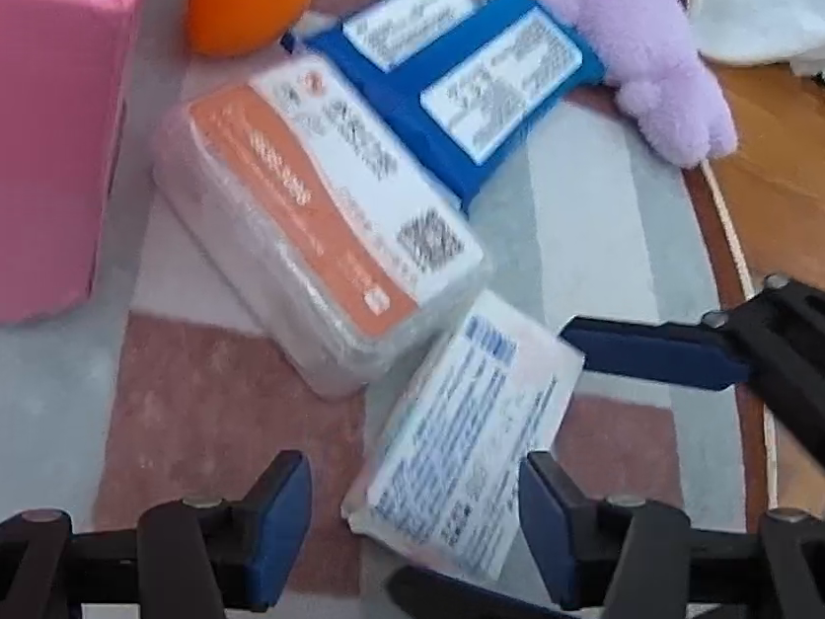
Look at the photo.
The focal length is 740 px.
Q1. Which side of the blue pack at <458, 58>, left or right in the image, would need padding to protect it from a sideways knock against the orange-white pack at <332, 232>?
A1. Left

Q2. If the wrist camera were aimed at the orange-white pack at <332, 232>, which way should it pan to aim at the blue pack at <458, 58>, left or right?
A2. Right

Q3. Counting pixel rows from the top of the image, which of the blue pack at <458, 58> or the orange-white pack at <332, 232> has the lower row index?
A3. The blue pack

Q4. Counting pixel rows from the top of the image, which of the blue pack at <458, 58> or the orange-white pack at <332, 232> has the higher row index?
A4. The orange-white pack

